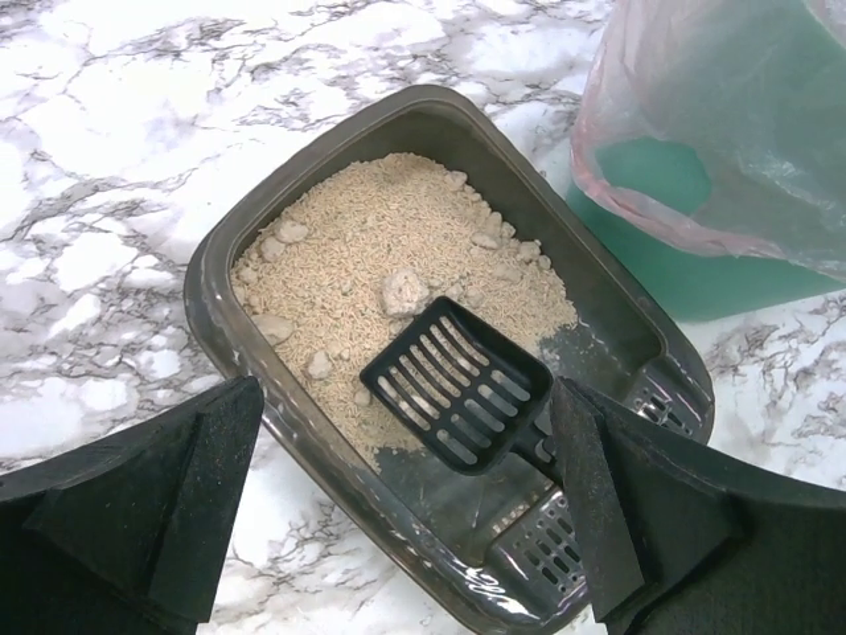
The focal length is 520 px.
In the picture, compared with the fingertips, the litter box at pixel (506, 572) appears lower.
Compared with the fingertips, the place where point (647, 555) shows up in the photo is lower.
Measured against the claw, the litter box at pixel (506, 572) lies right.
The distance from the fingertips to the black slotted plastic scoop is 10 inches.
